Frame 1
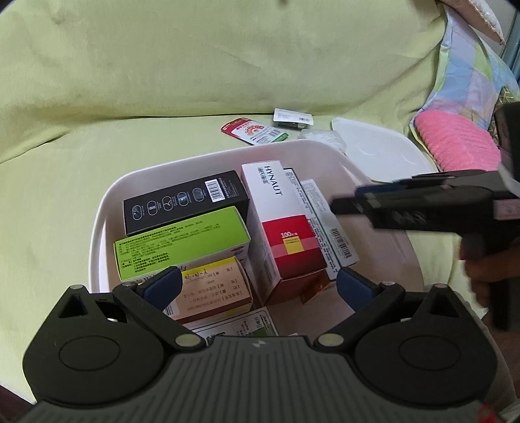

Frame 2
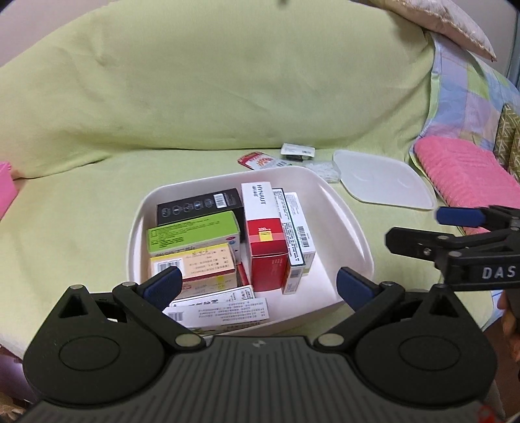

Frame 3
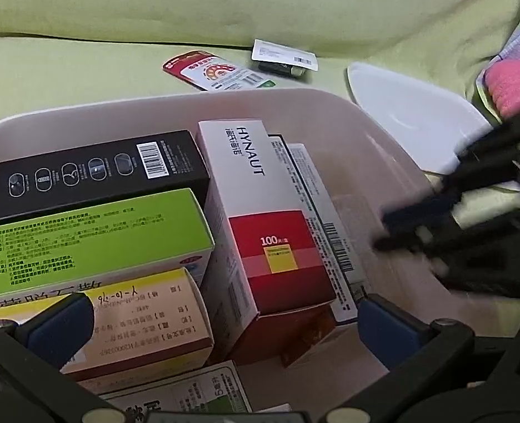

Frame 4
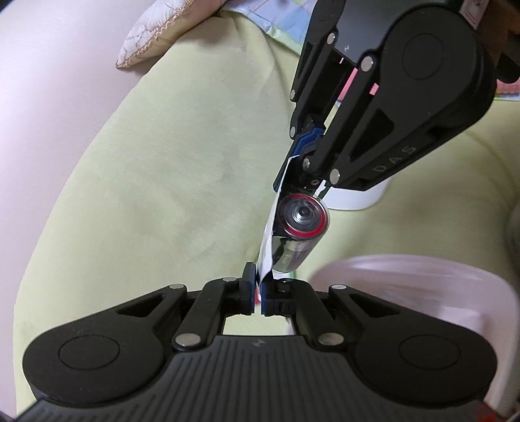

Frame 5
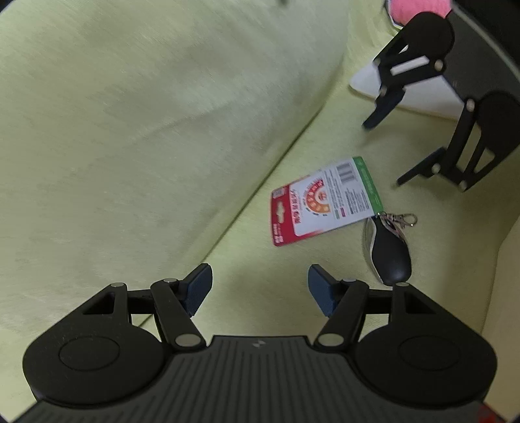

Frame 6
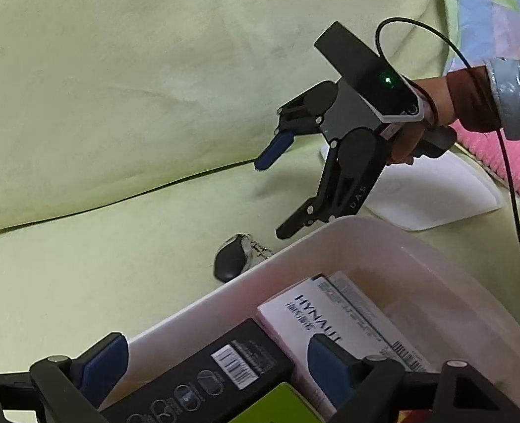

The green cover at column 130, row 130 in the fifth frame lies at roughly eighteen centimetres from the camera.
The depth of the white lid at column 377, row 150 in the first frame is fifty centimetres.
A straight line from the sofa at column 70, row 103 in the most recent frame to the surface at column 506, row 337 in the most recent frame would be forty-seven centimetres long.
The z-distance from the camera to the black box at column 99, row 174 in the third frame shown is twenty-two centimetres.
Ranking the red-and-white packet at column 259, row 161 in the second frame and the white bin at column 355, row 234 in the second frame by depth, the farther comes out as the red-and-white packet.
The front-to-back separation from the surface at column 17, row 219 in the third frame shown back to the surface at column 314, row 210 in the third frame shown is seven centimetres.
